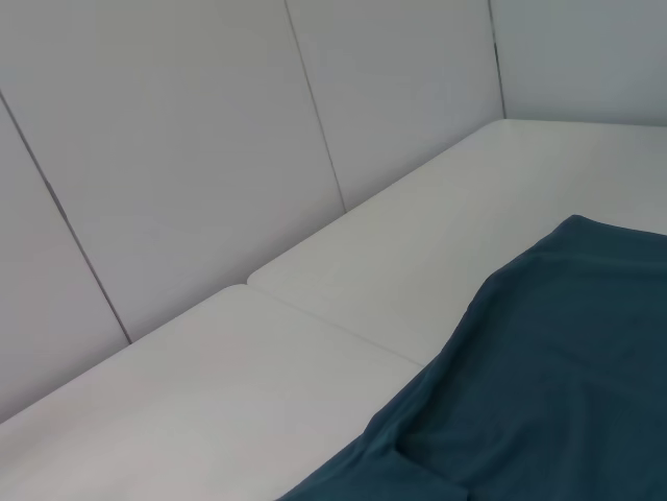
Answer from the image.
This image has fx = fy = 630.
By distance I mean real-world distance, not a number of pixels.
As the crow flies, point 139,460 to point 137,125 is 15.8 inches.
As the crow flies, point 58,279 to point 228,152 is 10.7 inches.
As the crow flies, point 115,268 to point 547,74 is 30.0 inches.
Point 228,152 lies at roughly 34.5 inches from the camera.
